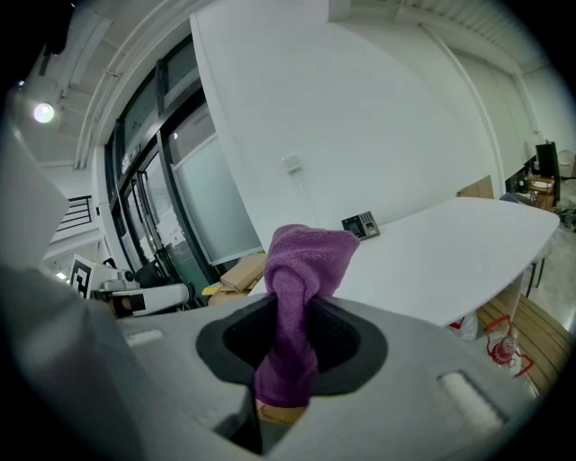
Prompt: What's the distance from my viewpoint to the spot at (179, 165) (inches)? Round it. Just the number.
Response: 48

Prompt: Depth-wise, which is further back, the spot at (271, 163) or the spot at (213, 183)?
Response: spot at (213, 183)

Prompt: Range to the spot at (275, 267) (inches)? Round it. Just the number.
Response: 4

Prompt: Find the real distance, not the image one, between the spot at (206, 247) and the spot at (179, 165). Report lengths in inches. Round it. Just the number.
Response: 40

